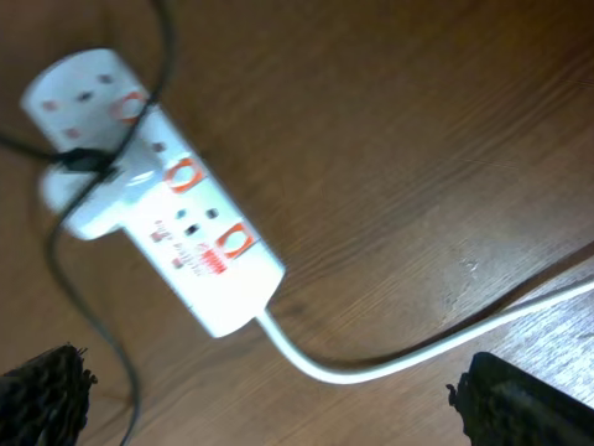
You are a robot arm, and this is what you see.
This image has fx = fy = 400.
1. i need the depth for the point at 569,415
Answer in mm. A rough figure will do.
Its depth is about 65 mm.
2. Quick check: how far is the point at 577,42 from the point at 319,393? Answer in mm. A rough figure will do.
Around 296 mm.
3. What's the depth to the point at 577,42? Answer in mm. A rough figure will do.
The camera is 269 mm from the point at 577,42.
4. How far off is the point at 542,99 from whoever took this picture? Answer in mm. A rough figure will do.
It's about 273 mm away.
5. Give me the depth of the point at 319,393. Answer in mm. A rough figure will do.
Somewhere near 298 mm.
